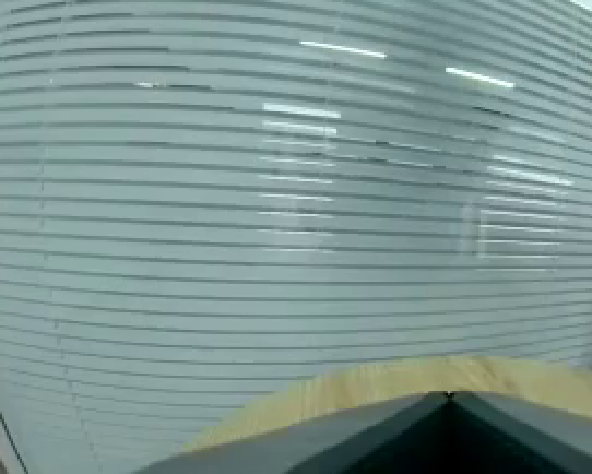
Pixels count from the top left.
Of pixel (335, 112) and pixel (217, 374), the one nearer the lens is pixel (335, 112).
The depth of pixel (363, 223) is forty-three centimetres.
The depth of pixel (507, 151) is thirty-nine centimetres.
